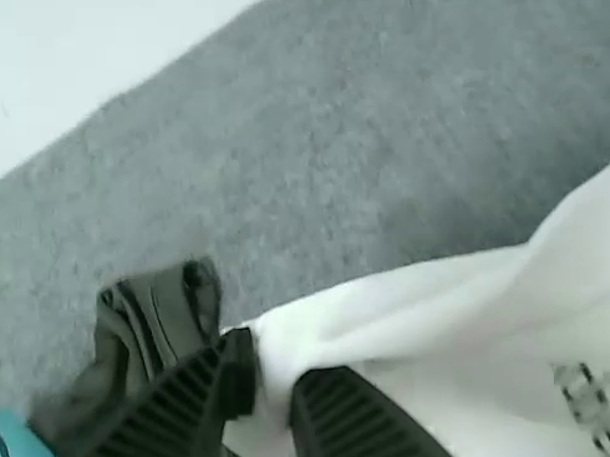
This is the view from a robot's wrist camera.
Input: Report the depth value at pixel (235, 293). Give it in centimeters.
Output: Approximately 33.2 cm.
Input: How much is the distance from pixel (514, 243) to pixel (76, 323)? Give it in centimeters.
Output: Approximately 27.8 cm.
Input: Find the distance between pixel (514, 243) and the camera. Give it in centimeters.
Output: Approximately 27.8 cm.
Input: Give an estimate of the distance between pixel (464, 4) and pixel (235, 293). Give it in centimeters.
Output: Approximately 22.1 cm.
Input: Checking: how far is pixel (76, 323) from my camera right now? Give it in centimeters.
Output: Approximately 37.2 cm.
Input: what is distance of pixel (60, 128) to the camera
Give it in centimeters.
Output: Approximately 44.8 cm.
